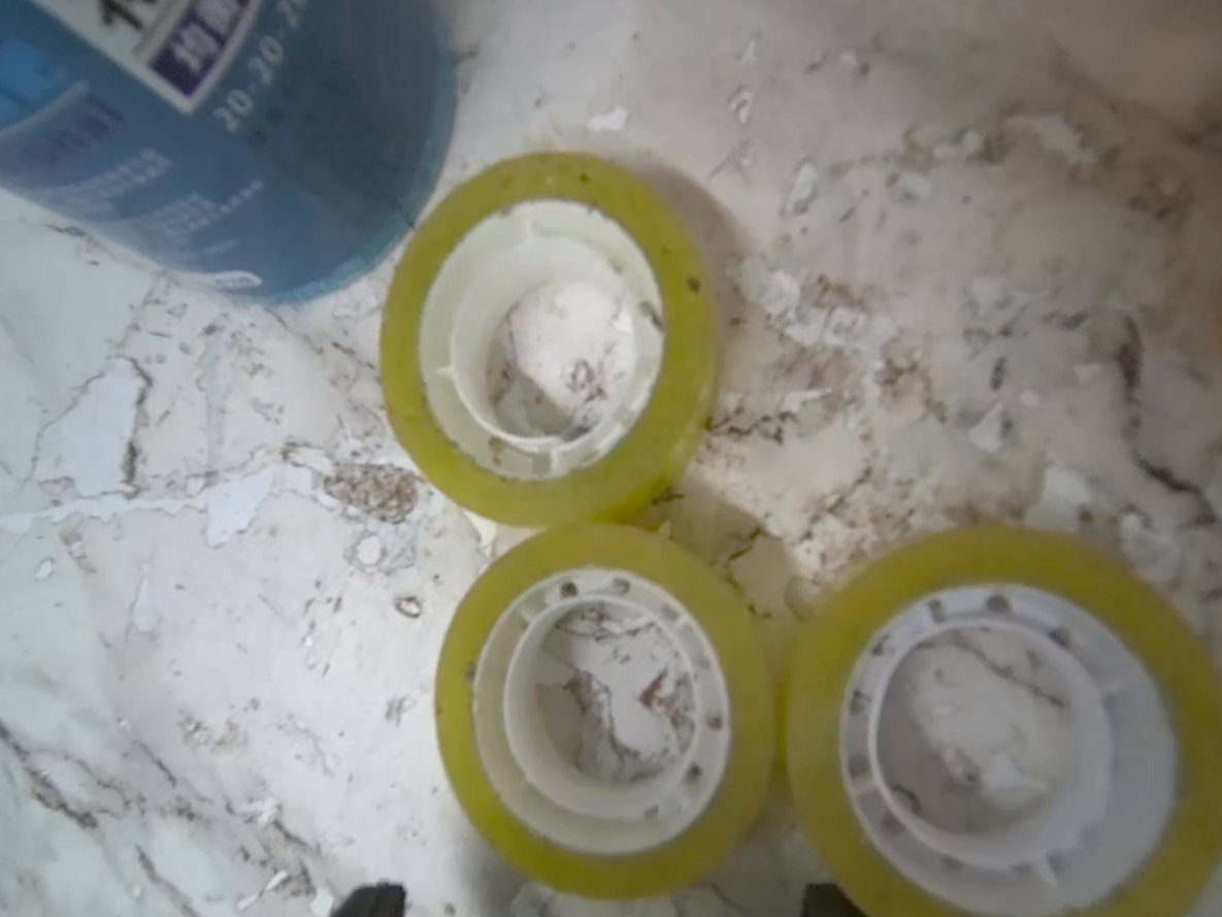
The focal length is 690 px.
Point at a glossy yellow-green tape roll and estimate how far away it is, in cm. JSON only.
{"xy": [547, 226], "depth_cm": 9.9}
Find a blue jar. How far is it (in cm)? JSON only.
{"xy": [196, 85], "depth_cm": 7.7}
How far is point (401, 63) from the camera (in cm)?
10.1
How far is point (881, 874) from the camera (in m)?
0.082
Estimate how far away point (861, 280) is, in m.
0.100
